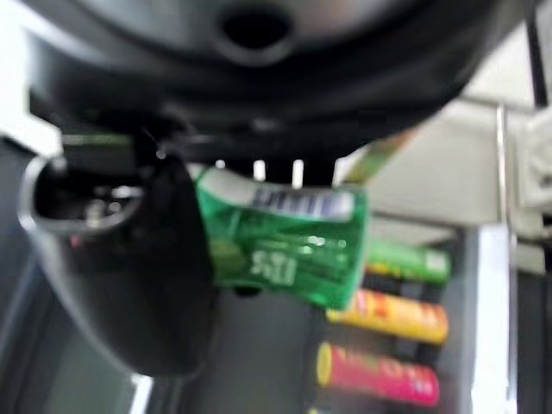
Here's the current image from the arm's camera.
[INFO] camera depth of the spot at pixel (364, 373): 16.3 inches.
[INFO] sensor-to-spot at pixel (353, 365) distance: 16.3 inches.
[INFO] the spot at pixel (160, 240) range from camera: 2.4 inches.
